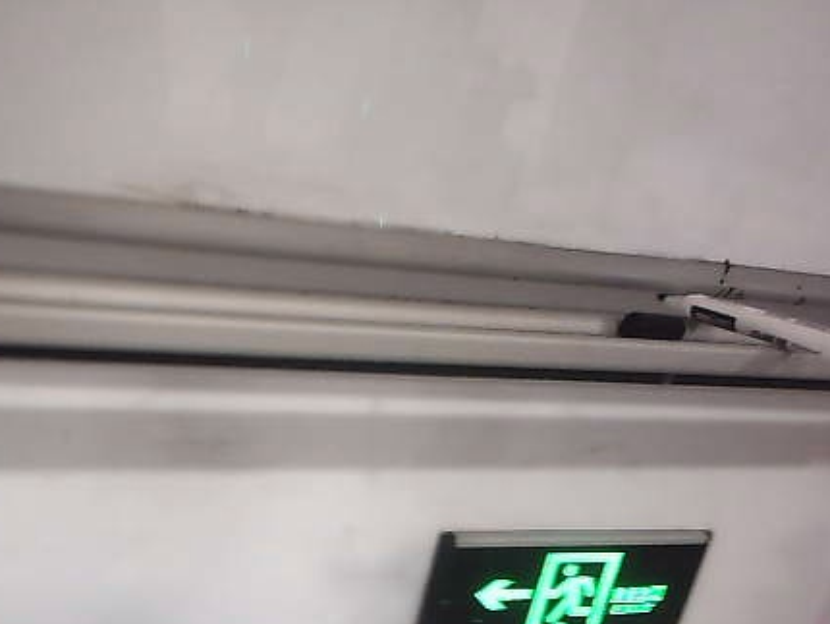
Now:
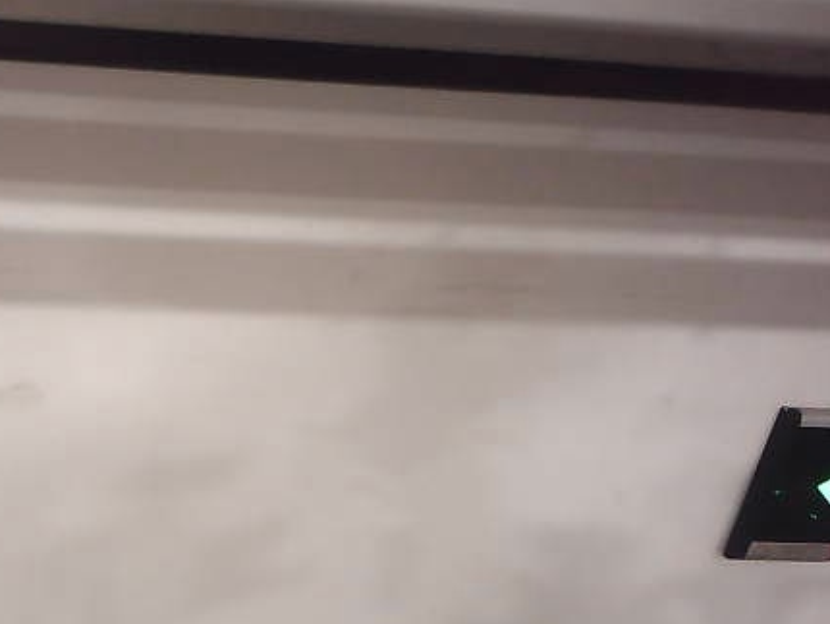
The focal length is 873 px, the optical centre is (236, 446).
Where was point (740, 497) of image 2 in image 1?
[417, 607]
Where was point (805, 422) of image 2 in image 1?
[459, 543]
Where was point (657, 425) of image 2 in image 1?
[344, 553]
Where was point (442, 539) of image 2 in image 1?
out of view
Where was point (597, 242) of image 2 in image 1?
[279, 404]
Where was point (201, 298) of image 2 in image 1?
out of view
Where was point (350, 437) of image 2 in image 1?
[73, 580]
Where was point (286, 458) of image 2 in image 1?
[12, 603]
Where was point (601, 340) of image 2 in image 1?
[291, 484]
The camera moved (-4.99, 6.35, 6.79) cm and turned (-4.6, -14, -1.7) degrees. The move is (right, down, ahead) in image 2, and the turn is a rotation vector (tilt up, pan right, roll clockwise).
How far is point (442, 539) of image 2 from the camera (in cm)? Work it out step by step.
In image 1: out of view, so can't triangulate
Depth ≈ 81.5 cm
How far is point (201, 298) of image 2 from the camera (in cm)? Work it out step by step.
In image 1: out of view, so can't triangulate
Depth ≈ 68.3 cm
